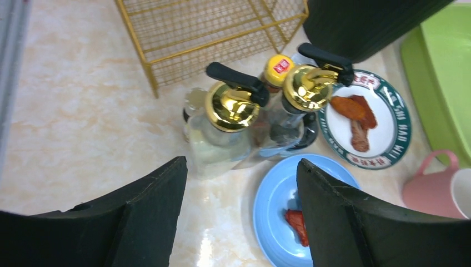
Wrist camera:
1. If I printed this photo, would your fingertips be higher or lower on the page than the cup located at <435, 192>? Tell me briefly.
The fingertips are higher in the photo.
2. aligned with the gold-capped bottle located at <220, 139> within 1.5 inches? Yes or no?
yes
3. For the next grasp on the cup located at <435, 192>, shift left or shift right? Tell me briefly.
My answer: right.
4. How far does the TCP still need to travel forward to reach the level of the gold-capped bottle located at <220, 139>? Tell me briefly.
1.5 inches or so.
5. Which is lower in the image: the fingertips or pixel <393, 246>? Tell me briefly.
In the image, pixel <393, 246> appears lower than the fingertips.
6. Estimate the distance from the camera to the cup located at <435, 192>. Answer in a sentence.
That's 14.8 inches.
